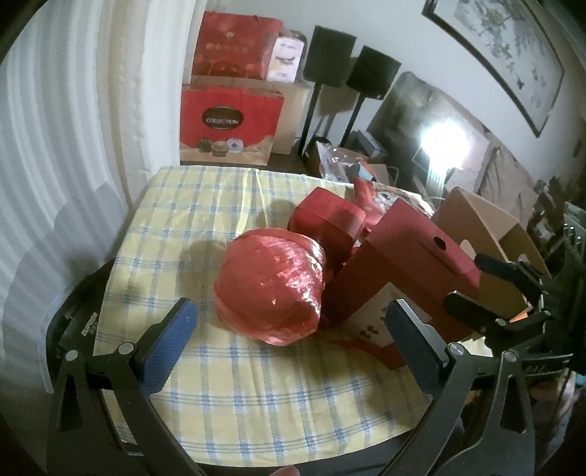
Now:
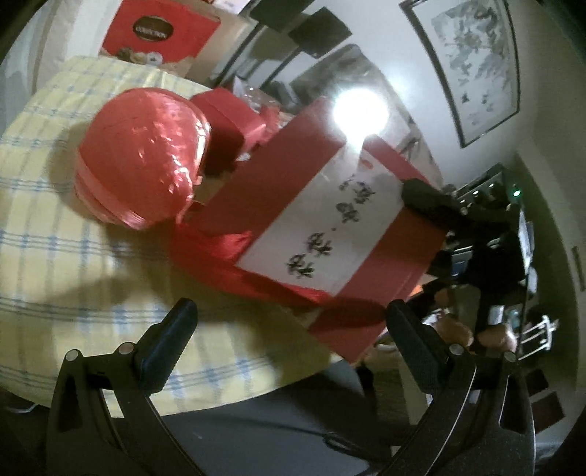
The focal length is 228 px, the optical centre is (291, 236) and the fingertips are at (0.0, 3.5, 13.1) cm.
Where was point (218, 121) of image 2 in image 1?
[325, 228]
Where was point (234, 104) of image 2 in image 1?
[334, 206]
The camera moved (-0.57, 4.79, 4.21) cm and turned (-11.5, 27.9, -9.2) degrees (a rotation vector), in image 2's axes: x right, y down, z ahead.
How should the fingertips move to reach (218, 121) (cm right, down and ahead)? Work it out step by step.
In image 1: (325, 228)
Lens distortion: too large to triangulate
Depth ≈ 18.3 cm
Right of the camera ≈ -6.8 cm
Down from the camera ≈ -10.7 cm
Offset = (right, down, depth) - fingertips = (-6.8, -10.7, 18.3) - (0.0, 3.5, 13.1) = (-6.8, -14.2, 5.2) cm
Between the fingers? no
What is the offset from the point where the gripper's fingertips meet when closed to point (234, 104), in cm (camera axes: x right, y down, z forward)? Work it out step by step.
In image 1: (334, 206)
Lens distortion: too large to triangulate
Depth ≈ 20.9 cm
Right of the camera ≈ -6.1 cm
Down from the camera ≈ -14.2 cm
Offset = (right, down, depth) - fingertips = (-6.1, -14.2, 20.9) - (0.0, 3.5, 13.1) = (-6.1, -17.7, 7.8) cm
Between the fingers? no
